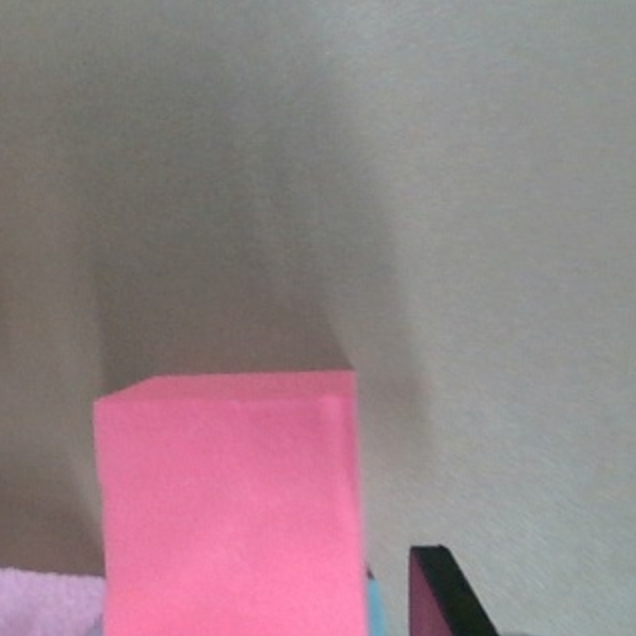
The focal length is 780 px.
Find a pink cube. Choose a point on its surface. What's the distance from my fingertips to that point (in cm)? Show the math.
Where the fingertips would meet: at (183, 560), depth ~ 16.4 cm
Pink cube: at (227, 475), depth ~ 16.2 cm
Ahead = object depth - fingertip depth = 16.2 - 16.4 = -0.2 cm
Right of the fingertips ~ 0.9 cm
Down from the fingertips ~ -1.9 cm
Total distance = sqrt(ahead**2 + right**2 + down**2) = sqrt((-0.2)**2 + 0.9**2 + (-1.9)**2) = 2.1 cm
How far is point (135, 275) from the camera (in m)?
0.24
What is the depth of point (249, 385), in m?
0.20
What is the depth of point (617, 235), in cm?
21.7
